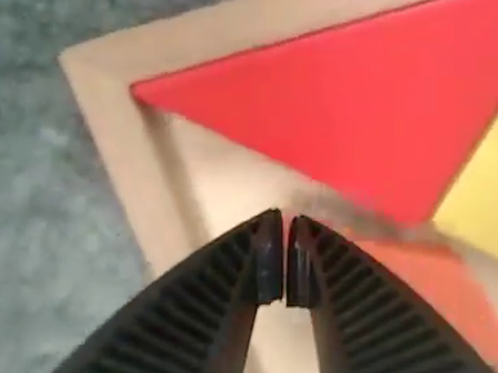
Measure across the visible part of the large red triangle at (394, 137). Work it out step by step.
Actual size ≈ 4.7 cm
Opposite edges: (361, 21), (418, 221)
Size in the image = sqrt((418 - 361)^2 + (221 - 21)^2) = 208 px
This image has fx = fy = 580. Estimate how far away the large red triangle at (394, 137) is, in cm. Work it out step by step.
Depth = focal length * actual size / size in the image = 580 * 4.7 / 208 = 13.1 cm
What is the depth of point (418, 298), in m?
0.098
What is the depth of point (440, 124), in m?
0.127
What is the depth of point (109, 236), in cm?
13.7
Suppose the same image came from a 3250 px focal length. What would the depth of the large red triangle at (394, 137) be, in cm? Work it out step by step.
Depth = focal length * actual size / size in the image = 3250 * 4.7 / 208 = 73.4 cm
